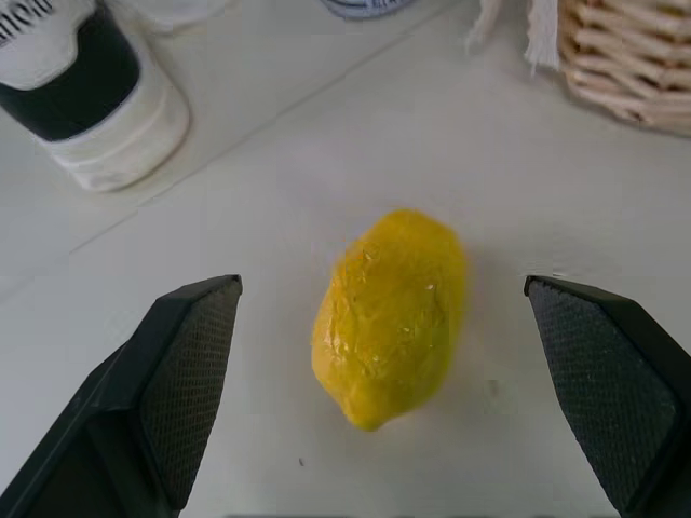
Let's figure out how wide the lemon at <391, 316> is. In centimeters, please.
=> 4.5
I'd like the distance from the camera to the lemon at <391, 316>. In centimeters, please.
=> 12.8
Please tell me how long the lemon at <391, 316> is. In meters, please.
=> 0.073
